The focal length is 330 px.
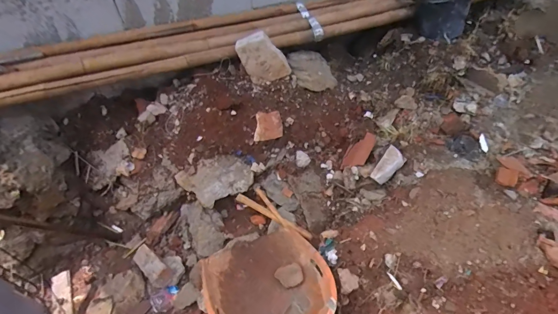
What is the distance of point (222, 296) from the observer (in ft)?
3.861

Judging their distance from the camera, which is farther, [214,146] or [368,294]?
[214,146]

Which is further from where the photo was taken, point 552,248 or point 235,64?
point 235,64

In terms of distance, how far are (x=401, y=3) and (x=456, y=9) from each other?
0.271m

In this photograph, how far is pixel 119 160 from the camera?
1423 mm

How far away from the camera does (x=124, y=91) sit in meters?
1.547

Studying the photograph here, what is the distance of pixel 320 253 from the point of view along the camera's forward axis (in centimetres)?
128.9

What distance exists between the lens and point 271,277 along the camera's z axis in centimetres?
122.0

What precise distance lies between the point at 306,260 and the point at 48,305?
1068 millimetres

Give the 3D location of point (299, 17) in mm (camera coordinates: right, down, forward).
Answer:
(100, -671, 1589)

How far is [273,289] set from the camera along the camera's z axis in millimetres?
1211

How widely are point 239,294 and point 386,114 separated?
96.2 cm

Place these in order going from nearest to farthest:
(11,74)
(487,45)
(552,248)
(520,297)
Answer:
(520,297), (552,248), (11,74), (487,45)

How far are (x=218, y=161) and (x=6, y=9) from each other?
104.3cm

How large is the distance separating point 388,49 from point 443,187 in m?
0.839

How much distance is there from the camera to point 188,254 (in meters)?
1.379

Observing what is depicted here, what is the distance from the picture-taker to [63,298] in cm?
133.1

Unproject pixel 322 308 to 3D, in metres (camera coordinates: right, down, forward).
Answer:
(0.147, 0.508, 1.111)

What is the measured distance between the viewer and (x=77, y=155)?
1.487 m

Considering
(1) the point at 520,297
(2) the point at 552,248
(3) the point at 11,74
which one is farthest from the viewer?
(3) the point at 11,74

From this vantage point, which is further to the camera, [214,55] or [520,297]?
[214,55]

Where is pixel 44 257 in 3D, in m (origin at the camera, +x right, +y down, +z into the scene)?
(-0.996, 0.425, 1.407)

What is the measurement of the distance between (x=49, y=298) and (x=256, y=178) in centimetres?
98.9
